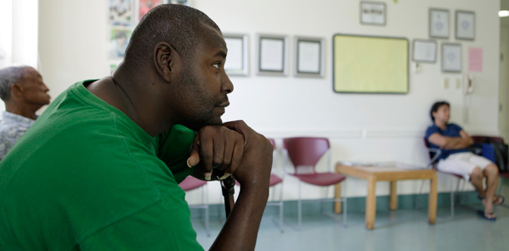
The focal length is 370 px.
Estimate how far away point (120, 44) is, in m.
3.799
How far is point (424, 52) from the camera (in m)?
4.680
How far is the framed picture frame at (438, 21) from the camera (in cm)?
474.2
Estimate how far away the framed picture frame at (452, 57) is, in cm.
479.3
